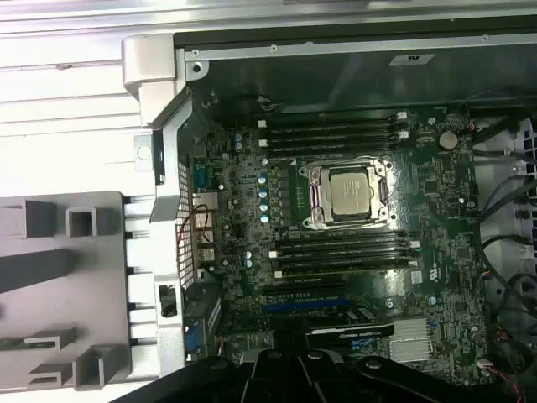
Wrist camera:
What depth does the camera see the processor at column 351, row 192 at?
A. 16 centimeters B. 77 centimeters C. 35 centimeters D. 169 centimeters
C
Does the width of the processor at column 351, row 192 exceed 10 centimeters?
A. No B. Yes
A
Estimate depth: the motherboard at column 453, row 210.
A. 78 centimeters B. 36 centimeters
B
